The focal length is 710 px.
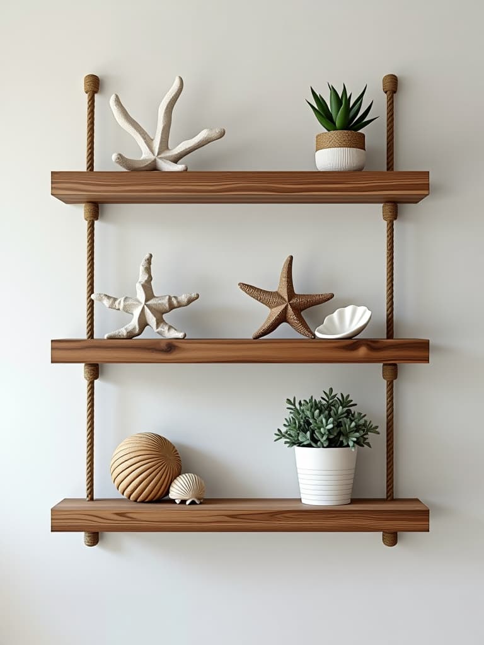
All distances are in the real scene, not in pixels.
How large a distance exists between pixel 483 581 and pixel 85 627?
824 mm

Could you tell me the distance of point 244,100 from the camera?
148 centimetres

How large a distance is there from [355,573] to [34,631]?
669mm

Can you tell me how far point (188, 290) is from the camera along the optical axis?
1.48 metres

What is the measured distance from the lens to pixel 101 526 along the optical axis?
1.33 meters

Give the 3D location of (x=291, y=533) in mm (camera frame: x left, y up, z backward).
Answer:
(-102, -435, -1462)

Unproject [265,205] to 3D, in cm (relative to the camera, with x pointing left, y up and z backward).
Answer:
(-5, 24, -147)

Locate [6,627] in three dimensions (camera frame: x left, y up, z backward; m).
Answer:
(0.48, -0.63, -1.45)

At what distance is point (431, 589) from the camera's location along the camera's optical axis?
57.2 inches

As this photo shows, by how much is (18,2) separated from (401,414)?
118 centimetres

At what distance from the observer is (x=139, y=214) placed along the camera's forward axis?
1479mm

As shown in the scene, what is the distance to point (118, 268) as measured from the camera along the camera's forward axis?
58.3 inches

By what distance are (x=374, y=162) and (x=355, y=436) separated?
1.87 feet

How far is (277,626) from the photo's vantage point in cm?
145

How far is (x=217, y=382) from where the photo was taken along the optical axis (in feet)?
4.82

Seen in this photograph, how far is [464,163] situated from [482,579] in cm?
86

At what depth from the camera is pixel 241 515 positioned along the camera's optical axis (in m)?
1.33

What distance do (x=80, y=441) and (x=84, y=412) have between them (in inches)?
2.4
